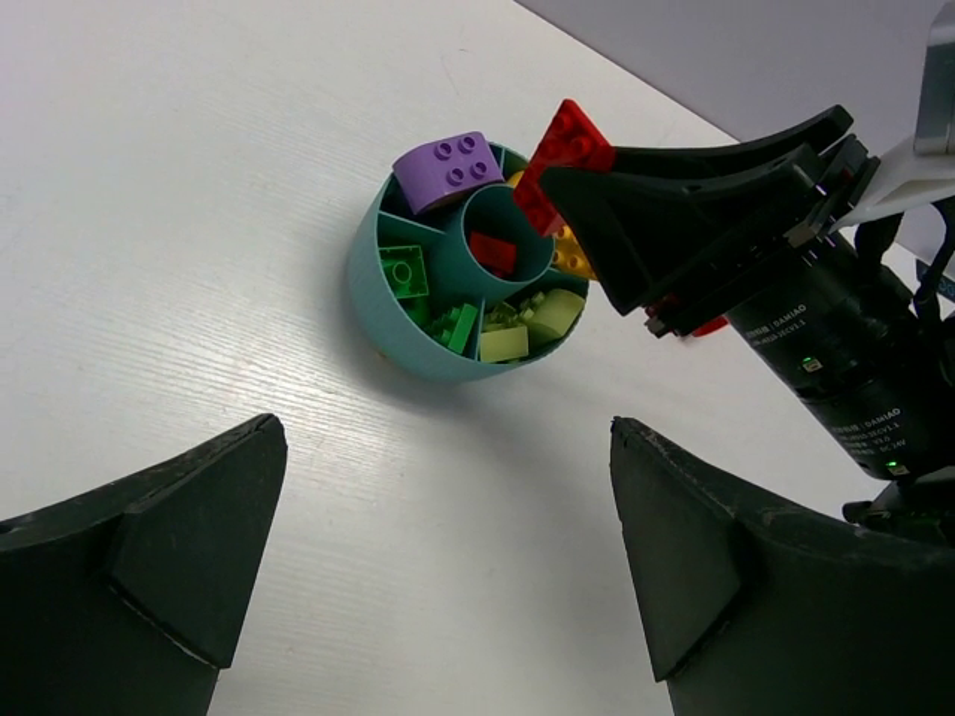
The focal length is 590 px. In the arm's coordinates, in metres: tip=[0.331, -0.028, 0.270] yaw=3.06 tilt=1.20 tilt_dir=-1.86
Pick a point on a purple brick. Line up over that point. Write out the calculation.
Purple brick: at (442, 170)
Spot straight below the gripper: (276, 485)
Gap right in the picture ≈ 0.055 m
Gap up in the picture ≈ 0.168 m
Picture right, in the arm's axes = (cos(yaw), sin(yaw)) = (cos(3.06), sin(3.06)) = (-0.997, 0.082)
Picture up, in the arm's axes = (-sin(yaw), cos(yaw)) = (-0.082, -0.997)
Move = gap right · picture right + gap up · picture up = 0.055 · (-0.997, 0.082) + 0.168 · (-0.082, -0.997) = (-0.069, -0.163) m
New position = tip + move = (0.331, -0.028) + (-0.069, -0.163) = (0.262, -0.191) m
Distance to move = √((-0.069)² + (-0.163)²) = 0.177 m
Lined up already (within 0.02 m)? 0.177 ≥ 0.02, so no
